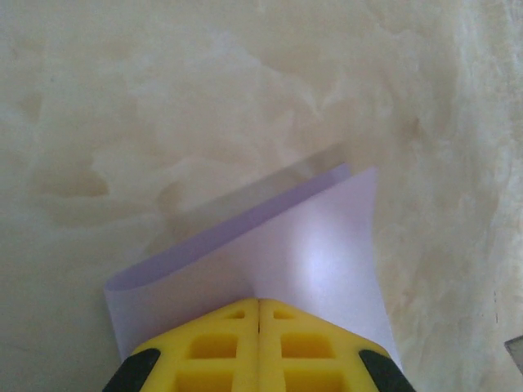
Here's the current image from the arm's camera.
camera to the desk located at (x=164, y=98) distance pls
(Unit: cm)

8.4 cm, roughly.

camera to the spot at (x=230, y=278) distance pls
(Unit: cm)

9.0 cm, roughly.

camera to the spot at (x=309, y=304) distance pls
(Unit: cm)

11.0 cm, roughly.

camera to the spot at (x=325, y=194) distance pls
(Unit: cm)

11.9 cm, roughly.

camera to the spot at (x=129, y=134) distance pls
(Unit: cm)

7.9 cm, roughly.

